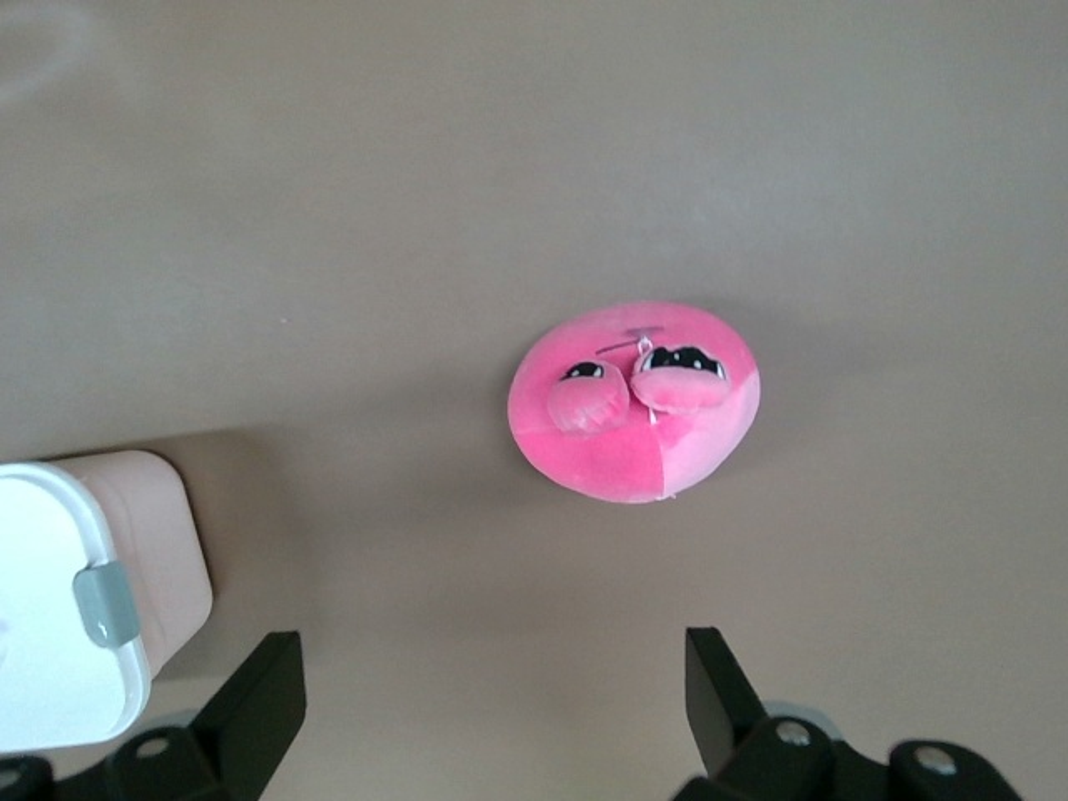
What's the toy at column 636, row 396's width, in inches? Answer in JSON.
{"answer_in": 7.2}
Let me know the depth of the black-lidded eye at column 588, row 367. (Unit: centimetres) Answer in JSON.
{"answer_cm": 40.3}
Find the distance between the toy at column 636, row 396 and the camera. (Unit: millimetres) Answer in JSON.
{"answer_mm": 407}
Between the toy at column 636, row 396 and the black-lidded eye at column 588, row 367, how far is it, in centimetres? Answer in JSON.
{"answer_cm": 3.6}
